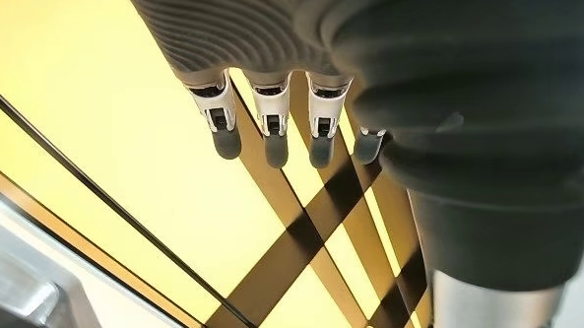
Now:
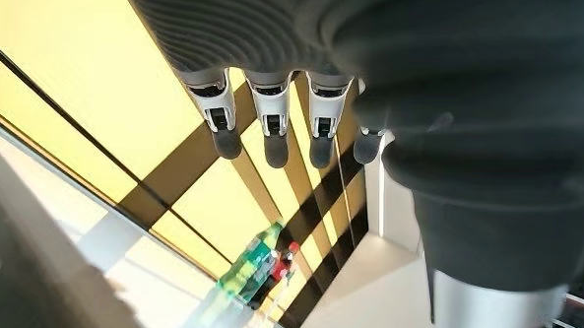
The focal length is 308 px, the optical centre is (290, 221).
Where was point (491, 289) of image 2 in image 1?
on the gripper
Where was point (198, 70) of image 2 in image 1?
on the gripper
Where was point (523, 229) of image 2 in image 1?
on the gripper
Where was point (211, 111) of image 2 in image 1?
on the gripper
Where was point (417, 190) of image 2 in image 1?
on the gripper
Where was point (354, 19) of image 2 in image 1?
on the gripper
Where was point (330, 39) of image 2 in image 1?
on the gripper
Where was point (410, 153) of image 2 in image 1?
on the gripper
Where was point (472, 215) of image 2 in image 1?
on the gripper
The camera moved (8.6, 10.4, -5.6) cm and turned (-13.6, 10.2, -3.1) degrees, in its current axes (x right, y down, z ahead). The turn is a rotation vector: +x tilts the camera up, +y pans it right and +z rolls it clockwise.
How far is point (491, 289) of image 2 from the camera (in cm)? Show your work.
In image 1: it moves with the camera, so can't triangulate
Depth ≈ 8.0 cm
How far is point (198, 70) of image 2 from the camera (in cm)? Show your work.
In image 1: it moves with the camera, so can't triangulate
Depth ≈ 9.5 cm
